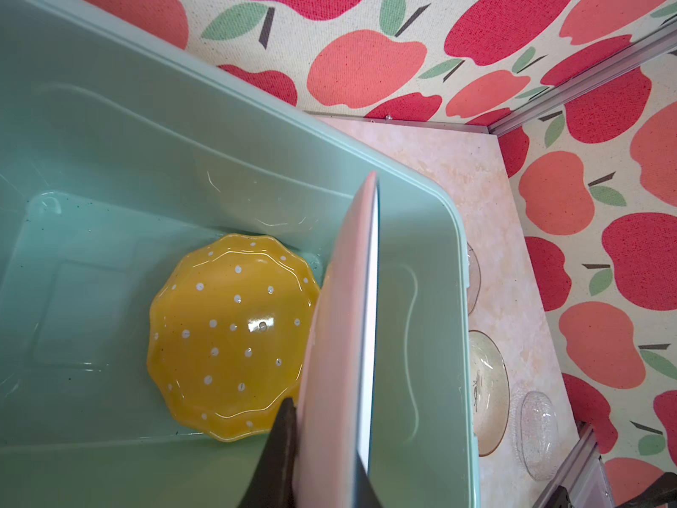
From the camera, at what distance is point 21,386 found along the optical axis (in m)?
0.204

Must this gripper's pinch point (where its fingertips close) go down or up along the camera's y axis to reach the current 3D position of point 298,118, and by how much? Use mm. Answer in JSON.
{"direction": "up", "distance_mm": 128}

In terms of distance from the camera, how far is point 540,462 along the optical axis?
0.618 m

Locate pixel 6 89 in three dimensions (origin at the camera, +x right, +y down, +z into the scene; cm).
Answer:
(-18.1, -8.4, 13.4)

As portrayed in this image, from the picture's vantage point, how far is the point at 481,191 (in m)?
0.674

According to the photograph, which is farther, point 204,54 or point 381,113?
point 381,113

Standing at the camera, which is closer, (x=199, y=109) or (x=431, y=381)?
(x=199, y=109)

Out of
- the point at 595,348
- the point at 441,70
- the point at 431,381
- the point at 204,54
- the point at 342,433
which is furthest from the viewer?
the point at 595,348

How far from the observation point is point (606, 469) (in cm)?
77.3

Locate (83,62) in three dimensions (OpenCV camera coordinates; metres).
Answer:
(-0.127, -0.089, 0.127)

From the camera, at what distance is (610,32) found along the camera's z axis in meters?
0.535

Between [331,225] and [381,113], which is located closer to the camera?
[331,225]

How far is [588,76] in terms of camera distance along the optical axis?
643mm

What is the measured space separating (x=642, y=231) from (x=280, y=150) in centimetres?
79.6

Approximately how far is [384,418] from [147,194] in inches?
11.32

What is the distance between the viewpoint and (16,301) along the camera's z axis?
208 mm

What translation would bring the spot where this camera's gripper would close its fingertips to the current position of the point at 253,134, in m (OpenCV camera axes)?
(-0.045, -0.122, 0.085)

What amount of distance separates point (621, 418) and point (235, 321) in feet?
2.999

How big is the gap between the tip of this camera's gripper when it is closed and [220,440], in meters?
0.224

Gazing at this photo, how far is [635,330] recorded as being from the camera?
68.3 centimetres

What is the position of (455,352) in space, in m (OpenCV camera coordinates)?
(0.087, 0.070, 0.229)

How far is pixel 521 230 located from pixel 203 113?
0.787m

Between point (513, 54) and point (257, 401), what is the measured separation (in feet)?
2.041

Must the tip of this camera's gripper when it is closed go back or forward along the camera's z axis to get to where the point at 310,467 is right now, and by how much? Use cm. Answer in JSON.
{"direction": "back", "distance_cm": 2.3}

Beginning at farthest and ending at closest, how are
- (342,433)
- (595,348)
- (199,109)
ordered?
(595,348)
(199,109)
(342,433)

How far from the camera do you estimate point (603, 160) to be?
67.1 centimetres

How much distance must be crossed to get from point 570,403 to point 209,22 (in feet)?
3.469
